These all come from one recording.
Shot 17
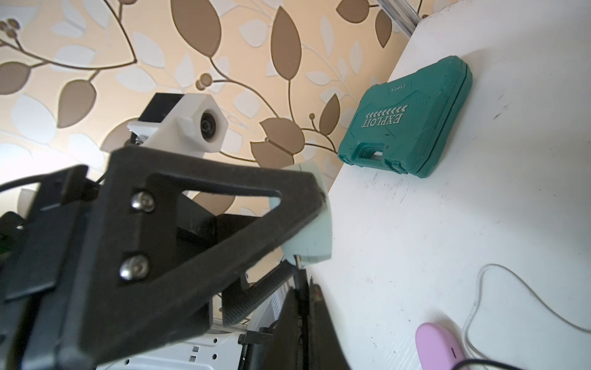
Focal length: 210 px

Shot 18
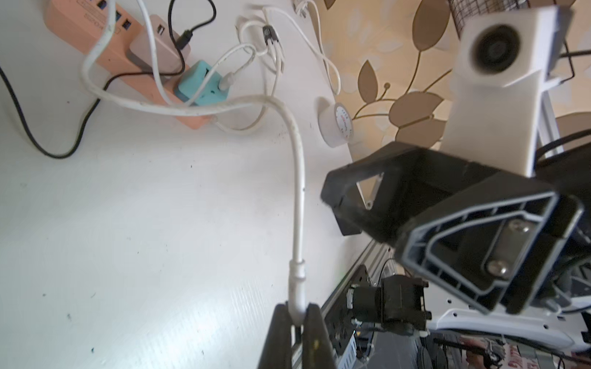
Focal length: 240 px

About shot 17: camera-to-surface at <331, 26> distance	0.55 m
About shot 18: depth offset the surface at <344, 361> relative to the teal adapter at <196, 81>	0.19 m
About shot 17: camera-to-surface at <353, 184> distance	0.51 m
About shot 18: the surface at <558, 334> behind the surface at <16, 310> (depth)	0.11 m
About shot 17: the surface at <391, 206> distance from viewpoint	0.38 m
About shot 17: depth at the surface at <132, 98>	0.46 m
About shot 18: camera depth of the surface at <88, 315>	0.20 m
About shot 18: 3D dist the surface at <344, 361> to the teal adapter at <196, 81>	0.49 m
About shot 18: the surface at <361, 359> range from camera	0.50 m
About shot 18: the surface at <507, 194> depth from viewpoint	0.11 m
